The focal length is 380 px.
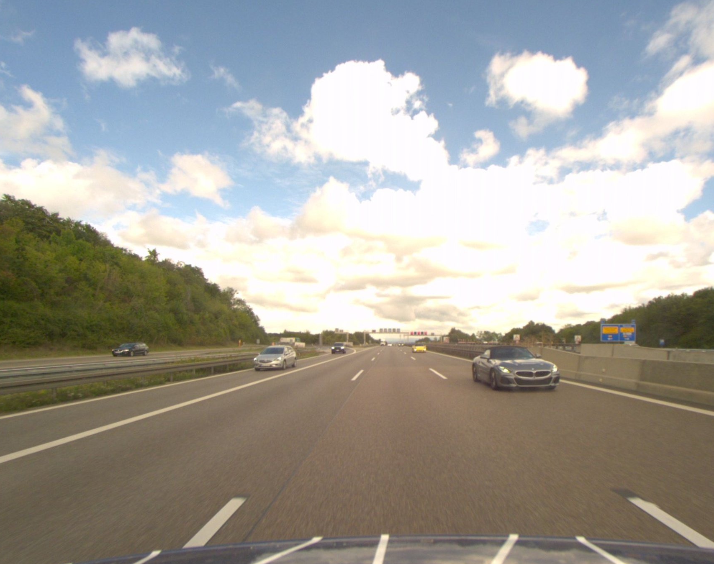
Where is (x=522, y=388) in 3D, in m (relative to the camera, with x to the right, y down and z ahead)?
(5.49, 3.52, 11.77)

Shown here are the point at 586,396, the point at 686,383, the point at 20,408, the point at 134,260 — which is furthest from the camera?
the point at 134,260

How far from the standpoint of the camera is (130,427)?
7922mm

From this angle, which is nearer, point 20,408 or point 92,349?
point 20,408

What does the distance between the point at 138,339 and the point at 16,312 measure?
71.4 feet

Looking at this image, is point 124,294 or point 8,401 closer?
point 8,401

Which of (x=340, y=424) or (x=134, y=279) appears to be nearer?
(x=340, y=424)

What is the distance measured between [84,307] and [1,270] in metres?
15.4

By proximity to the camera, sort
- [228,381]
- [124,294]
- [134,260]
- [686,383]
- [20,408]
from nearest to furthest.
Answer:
1. [686,383]
2. [20,408]
3. [228,381]
4. [124,294]
5. [134,260]

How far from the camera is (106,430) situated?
25.4ft

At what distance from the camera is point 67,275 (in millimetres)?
51461

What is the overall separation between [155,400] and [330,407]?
20.2 feet

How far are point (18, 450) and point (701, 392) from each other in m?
13.3

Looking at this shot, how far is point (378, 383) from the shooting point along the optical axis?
14.4 meters

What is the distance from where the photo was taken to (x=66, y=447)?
6.46 m

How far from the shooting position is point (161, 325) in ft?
219

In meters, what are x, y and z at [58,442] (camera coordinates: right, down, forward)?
(-5.33, 2.92, 6.90)

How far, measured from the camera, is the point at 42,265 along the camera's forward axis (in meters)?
48.8

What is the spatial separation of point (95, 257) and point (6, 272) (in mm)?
34009

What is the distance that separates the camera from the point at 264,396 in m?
12.0

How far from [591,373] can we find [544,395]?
331 centimetres

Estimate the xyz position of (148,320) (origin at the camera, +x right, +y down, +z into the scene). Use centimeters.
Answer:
(-3269, 656, 6308)

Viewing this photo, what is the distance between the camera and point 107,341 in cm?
5011
